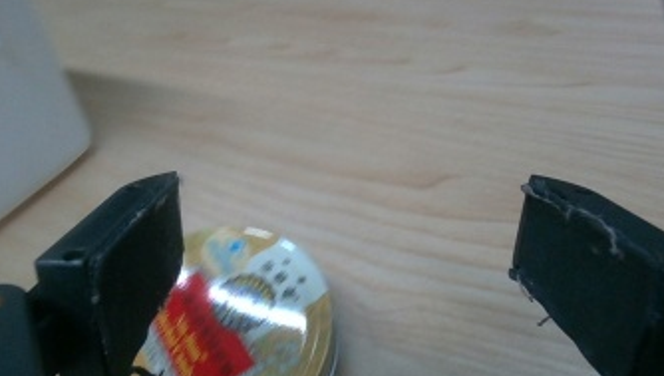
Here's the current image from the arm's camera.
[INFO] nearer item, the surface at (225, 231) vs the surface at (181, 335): surface at (181, 335)
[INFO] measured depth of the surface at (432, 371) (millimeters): 129
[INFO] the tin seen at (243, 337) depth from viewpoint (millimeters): 114
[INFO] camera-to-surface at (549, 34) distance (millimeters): 283
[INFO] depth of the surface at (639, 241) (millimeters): 68
